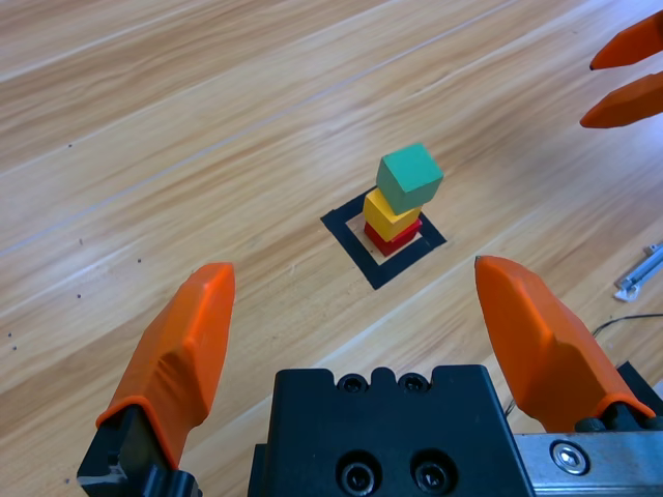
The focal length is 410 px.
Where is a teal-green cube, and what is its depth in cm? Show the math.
Position in the image: (410, 176)
Endpoints: (383, 193), (434, 161)
Span in pixels = sqrt((434 - 383)**2 + (193 - 161)**2) = 60 px
Physical span ~ 5.2 cm
Depth = focal length * physical span / span in pixels = 410 * 5.2 / 60 = 35.5 cm
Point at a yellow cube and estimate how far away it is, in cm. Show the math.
Position in the image: (378, 214)
Endpoints: (363, 206), (408, 226)
Span in pixels = sqrt((408 - 363)**2 + (226 - 206)**2) = 49 px
Physical span ~ 4.8 cm
Depth = focal length * physical span / span in pixels = 410 * 4.8 / 49 = 40.2 cm
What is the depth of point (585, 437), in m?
0.07
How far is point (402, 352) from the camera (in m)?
0.40
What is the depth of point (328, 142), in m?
0.50
